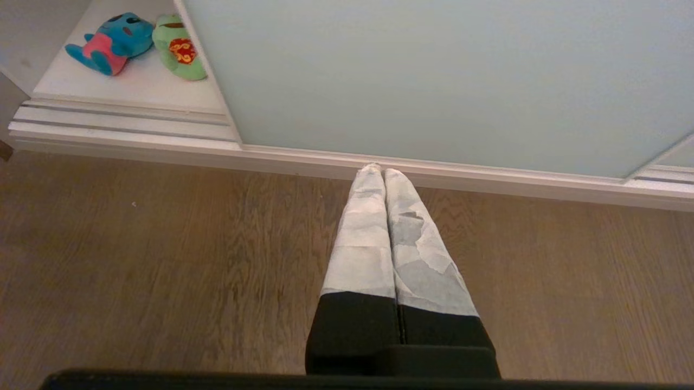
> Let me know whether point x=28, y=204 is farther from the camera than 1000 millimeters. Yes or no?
No.
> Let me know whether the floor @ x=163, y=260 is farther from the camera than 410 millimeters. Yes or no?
Yes.
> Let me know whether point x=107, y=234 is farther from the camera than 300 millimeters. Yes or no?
Yes.
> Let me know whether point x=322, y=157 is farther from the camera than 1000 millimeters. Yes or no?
No.
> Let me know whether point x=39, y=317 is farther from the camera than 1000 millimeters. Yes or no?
No.
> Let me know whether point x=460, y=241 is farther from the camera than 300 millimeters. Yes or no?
Yes.
